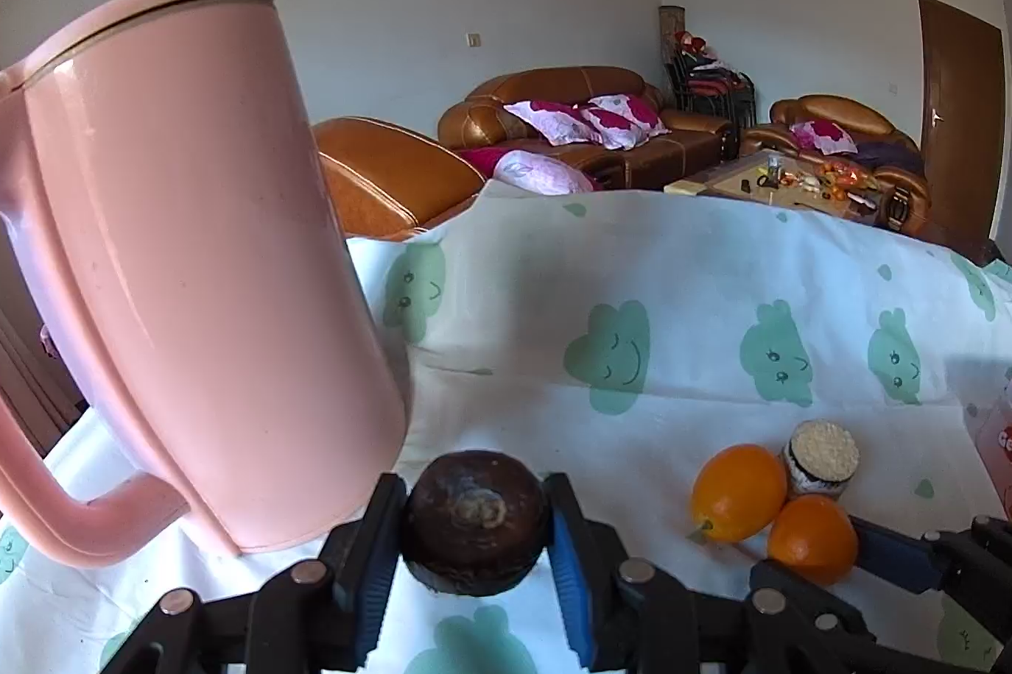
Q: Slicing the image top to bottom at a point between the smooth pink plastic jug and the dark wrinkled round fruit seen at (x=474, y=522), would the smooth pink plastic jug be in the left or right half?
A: left
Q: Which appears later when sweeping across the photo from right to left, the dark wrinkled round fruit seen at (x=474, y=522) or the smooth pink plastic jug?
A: the smooth pink plastic jug
